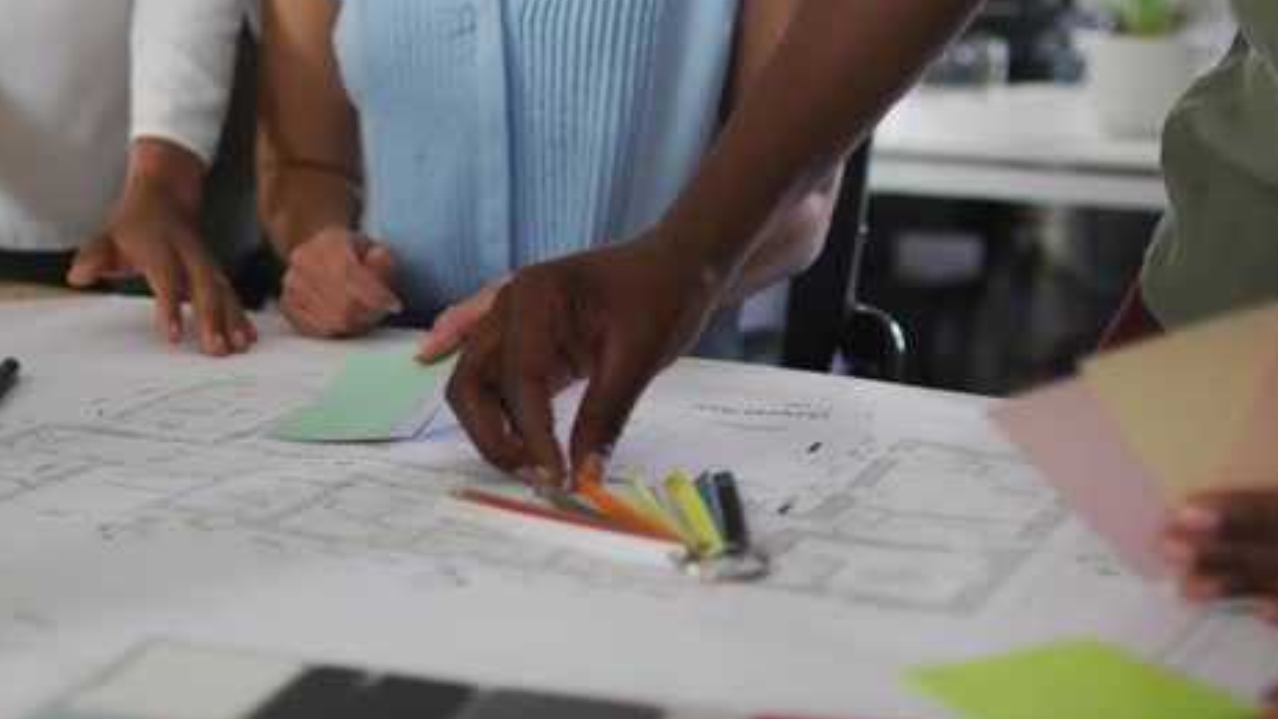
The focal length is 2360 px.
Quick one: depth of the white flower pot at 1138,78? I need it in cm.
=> 302.6
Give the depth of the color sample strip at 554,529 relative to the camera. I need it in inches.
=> 47.8
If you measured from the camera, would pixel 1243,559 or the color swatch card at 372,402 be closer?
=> pixel 1243,559
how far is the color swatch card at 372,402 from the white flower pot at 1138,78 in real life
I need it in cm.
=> 184.6
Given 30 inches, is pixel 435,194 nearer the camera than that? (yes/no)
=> no
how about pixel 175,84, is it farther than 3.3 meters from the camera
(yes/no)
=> no
